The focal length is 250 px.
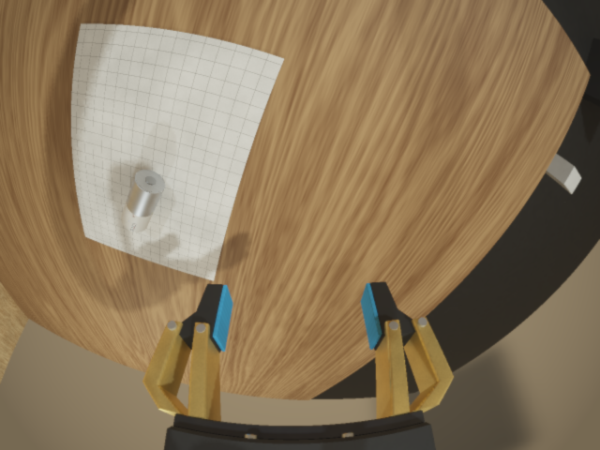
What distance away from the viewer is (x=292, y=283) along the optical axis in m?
0.329

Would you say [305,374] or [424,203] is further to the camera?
[305,374]

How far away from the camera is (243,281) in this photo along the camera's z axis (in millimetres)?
326

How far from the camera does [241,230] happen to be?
0.890ft

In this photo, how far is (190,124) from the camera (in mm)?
195

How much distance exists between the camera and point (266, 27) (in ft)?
0.494

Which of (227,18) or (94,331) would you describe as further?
(94,331)

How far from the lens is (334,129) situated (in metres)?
0.206

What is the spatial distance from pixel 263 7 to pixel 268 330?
1.450ft

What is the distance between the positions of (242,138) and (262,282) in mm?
194

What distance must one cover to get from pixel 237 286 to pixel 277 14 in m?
0.316

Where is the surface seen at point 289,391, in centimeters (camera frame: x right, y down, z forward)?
(-3.4, 52.9, 68.0)

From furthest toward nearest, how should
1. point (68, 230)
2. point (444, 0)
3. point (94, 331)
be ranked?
point (94, 331), point (68, 230), point (444, 0)

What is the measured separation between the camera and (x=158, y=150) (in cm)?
20.7

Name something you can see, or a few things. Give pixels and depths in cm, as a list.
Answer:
- battery (142, 200): 20.3 cm

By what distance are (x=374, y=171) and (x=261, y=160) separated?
108 mm

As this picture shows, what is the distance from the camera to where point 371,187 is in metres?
0.242

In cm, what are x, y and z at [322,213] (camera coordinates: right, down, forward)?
(2.3, -1.2, 26.0)
